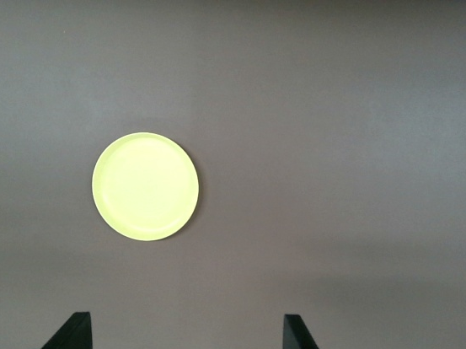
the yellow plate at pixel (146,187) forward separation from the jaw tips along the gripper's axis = 41 cm
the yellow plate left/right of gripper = left
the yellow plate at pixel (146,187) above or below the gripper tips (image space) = above
